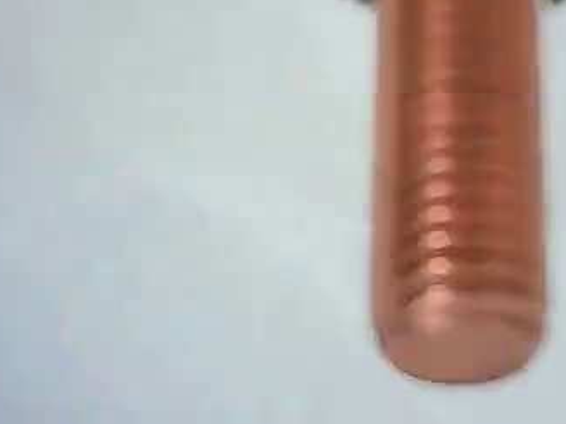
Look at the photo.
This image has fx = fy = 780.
The distance between the lens and the spot at pixel (135, 131) is 20 cm.
Taking the spot at pixel (349, 57) as the reference, the spot at pixel (238, 366) is farther away by 4 cm.
The distance from the camera to the spot at pixel (320, 245) is 21 cm.
The camera sees the spot at pixel (309, 252) at a depth of 21 cm.
The distance from the camera to the spot at pixel (299, 207) is 20 cm.
From where the picture was taken, the spot at pixel (259, 326) is about 22 cm away.
Taking depth into account, the spot at pixel (309, 252) and the spot at pixel (349, 57) are 5 cm apart.
A string stretched from the spot at pixel (320, 245) to the spot at pixel (259, 326) would measure 3 cm.
